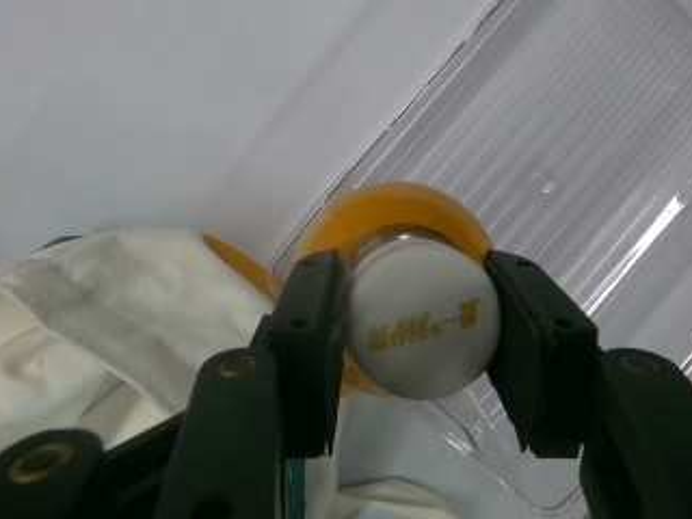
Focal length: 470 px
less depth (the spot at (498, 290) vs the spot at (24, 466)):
the spot at (24, 466)
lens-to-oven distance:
no oven in view
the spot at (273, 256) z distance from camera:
253 mm
